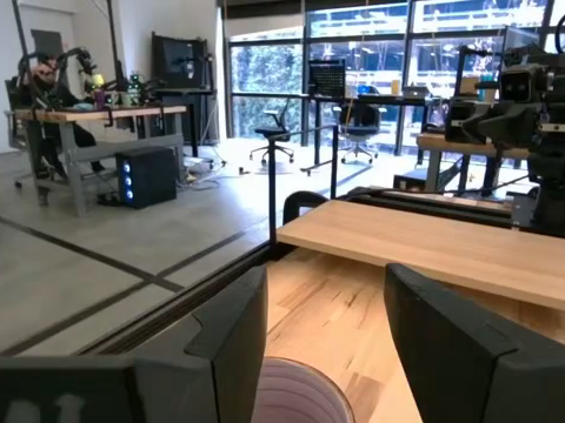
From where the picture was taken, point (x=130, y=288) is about 2030 mm away.
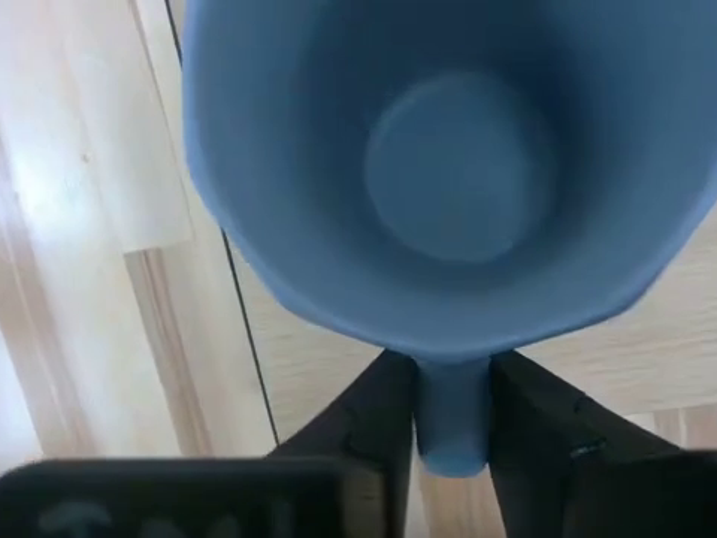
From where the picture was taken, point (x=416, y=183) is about 145 mm away.
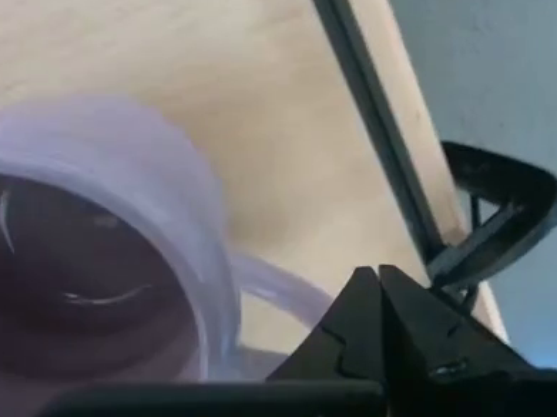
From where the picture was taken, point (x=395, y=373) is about 80 mm away.
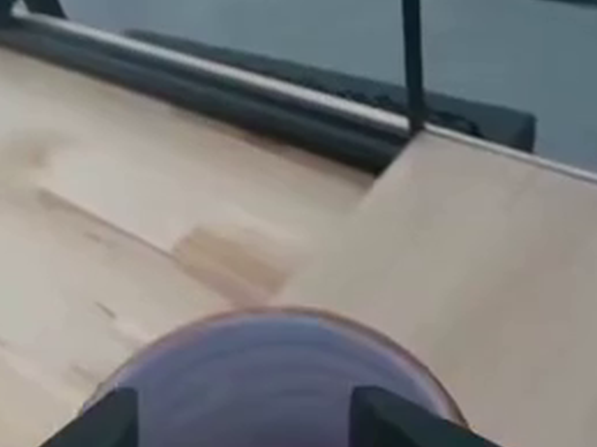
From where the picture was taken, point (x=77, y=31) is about 559 mm away.
